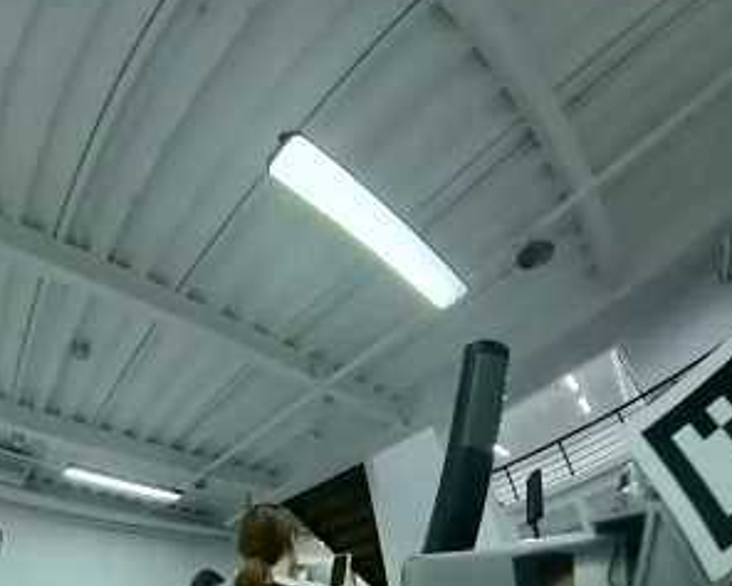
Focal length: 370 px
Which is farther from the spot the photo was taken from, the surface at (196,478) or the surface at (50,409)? Looks like the surface at (196,478).
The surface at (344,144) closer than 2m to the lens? yes
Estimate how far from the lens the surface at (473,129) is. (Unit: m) I'd estimate 1.80m.
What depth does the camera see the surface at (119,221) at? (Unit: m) Depth: 1.54m.
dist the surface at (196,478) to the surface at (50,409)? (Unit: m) It comes to 1.47m.
